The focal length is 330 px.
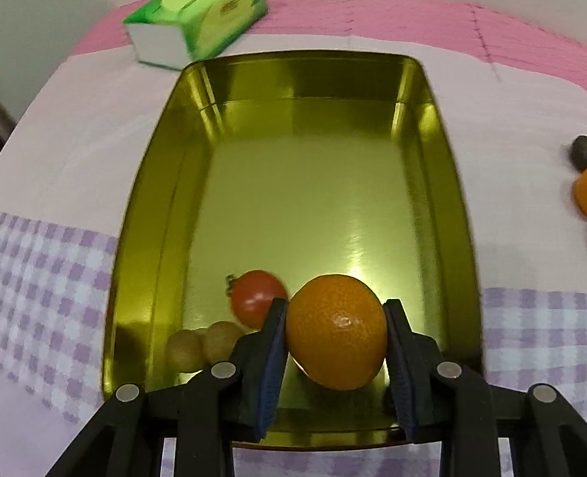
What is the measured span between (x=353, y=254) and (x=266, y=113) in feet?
0.430

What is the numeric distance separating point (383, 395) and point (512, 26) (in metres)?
0.459

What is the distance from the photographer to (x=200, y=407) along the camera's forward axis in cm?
6.7

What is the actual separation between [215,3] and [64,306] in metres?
0.288

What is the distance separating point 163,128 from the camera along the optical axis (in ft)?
0.634

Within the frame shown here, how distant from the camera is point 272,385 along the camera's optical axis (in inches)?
3.32

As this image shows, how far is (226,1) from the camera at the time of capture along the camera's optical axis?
10.07 inches

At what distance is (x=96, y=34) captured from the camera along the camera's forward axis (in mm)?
367

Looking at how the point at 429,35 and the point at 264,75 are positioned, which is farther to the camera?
the point at 429,35

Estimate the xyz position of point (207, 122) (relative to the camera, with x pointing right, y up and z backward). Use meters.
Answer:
(-0.070, 0.090, -0.245)

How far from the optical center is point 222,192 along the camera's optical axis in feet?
0.717

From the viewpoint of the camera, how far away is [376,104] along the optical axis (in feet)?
0.785

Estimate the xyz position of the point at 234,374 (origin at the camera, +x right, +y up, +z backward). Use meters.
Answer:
(-0.016, -0.035, -0.080)

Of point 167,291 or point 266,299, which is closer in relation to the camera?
point 266,299

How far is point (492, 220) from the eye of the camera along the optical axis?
0.194 m

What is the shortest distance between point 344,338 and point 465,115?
228 mm

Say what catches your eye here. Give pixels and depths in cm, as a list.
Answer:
- gold metal tray [297, 161]: 22.3 cm
- green tissue pack [198, 18]: 24.0 cm
- orange mandarin [337, 331]: 10.0 cm
